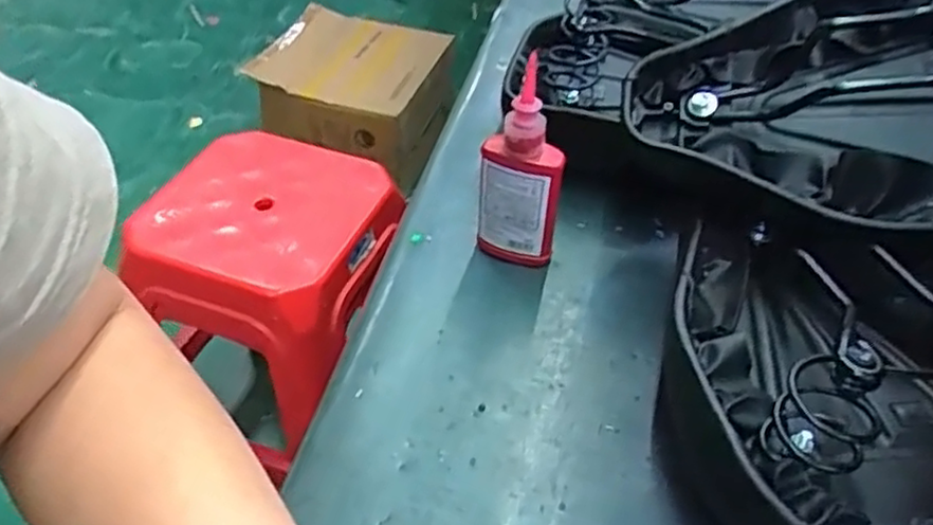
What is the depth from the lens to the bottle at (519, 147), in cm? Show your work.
Edge pixels: (533, 49), (526, 265)
True size across the line of sight ~ 14.6 cm
Apparent size = sqrt((533 - 526)**2 + (265 - 49)**2) = 216 px
Focal length ~ 750 px
Depth = focal length * true size / apparent size = 750 * 14.6 / 216 = 50.7 cm
